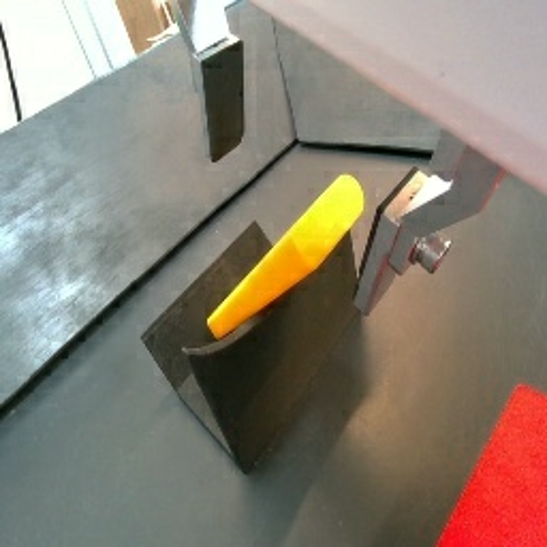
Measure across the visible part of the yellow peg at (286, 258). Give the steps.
Physical span ~ 1.5 cm
Endpoints: (274, 248), (304, 275)
Span in pixels = sqrt((304 - 274)**2 + (275 - 248)**2) = 40 px
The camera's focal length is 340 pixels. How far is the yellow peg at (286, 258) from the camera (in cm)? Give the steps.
Depth = focal length * physical span / span in pixels = 340 * 1.5 / 40 = 12.8 cm
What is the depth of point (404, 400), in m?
0.187
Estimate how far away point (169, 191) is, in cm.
40.0
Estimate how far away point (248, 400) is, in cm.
18.0
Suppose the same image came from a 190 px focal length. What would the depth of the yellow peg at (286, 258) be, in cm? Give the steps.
Depth = focal length * physical span / span in pixels = 190 * 1.5 / 40 = 7.1 cm
